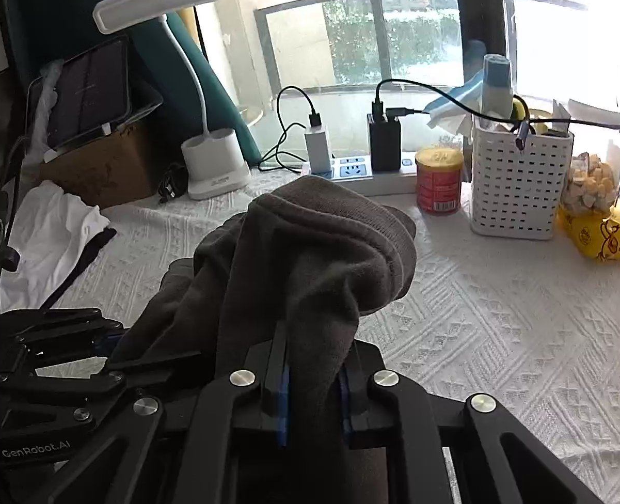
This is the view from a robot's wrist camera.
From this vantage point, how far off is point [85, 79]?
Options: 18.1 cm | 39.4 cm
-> 39.4 cm
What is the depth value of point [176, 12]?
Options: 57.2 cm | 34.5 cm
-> 34.5 cm
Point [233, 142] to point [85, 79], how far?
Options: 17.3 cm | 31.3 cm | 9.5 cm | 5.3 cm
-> 31.3 cm
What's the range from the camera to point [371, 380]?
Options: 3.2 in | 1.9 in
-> 3.2 in
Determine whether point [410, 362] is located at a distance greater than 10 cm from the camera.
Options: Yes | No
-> Yes
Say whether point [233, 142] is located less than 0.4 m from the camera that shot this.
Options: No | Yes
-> No
